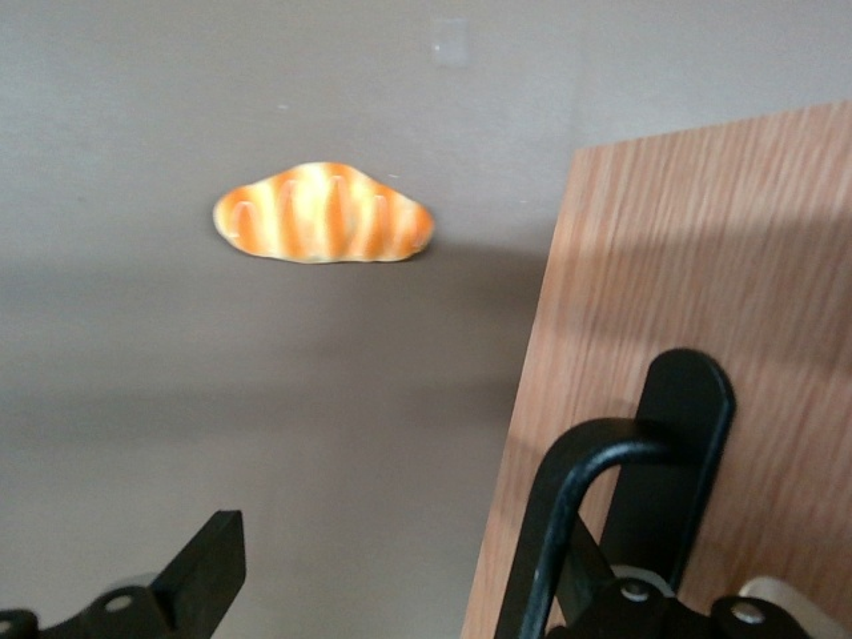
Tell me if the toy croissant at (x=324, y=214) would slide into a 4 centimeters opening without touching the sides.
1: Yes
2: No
2
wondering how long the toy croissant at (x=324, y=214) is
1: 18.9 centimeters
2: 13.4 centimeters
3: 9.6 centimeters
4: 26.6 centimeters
2
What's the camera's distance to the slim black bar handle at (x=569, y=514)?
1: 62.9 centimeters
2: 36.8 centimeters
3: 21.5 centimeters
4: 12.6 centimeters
4
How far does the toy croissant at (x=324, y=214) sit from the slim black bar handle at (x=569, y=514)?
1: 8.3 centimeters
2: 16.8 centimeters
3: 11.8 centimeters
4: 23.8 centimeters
4
